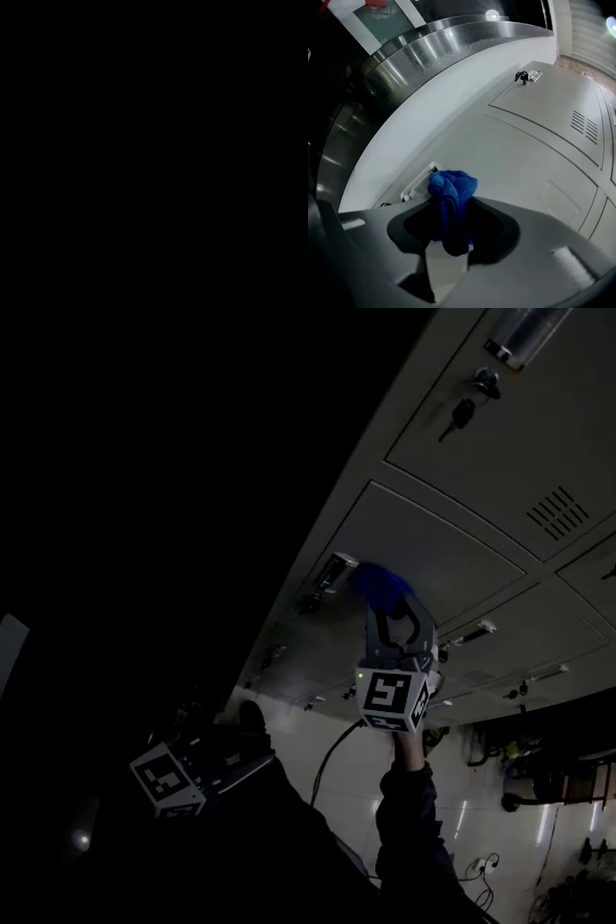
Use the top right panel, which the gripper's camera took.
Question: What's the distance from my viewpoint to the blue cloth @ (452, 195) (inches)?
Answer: 3.2 inches

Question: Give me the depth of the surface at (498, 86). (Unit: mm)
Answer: 220 millimetres

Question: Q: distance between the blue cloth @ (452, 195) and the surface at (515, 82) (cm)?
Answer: 32.4 centimetres

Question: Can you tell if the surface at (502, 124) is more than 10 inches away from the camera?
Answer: No

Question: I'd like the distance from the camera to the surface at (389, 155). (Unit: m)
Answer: 0.188 metres

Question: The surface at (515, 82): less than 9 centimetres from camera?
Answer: No

